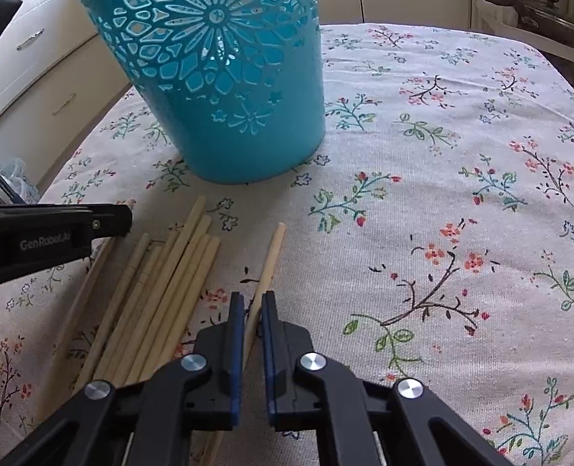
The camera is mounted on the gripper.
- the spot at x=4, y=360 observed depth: 12.1 centimeters.
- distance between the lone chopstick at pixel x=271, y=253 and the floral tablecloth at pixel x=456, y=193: 10.3 centimeters.
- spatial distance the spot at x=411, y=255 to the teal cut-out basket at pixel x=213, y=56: 12.1 centimeters.
